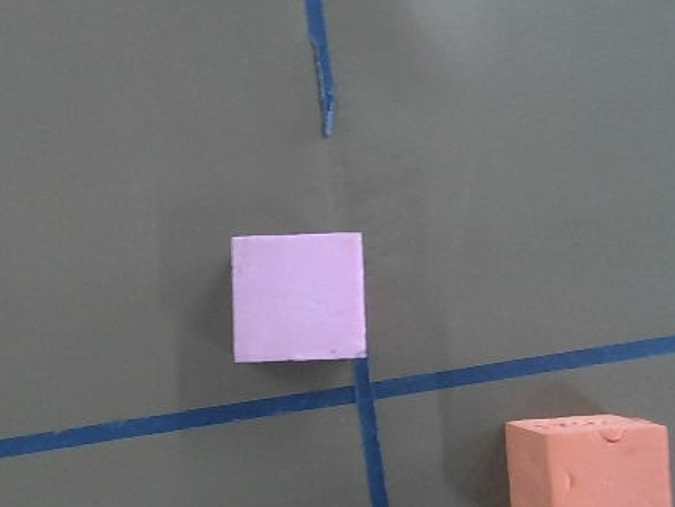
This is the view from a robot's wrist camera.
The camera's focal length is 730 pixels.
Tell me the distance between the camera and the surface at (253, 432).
39.4 cm
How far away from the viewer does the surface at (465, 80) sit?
43.1 cm
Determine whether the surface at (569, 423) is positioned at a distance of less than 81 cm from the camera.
yes
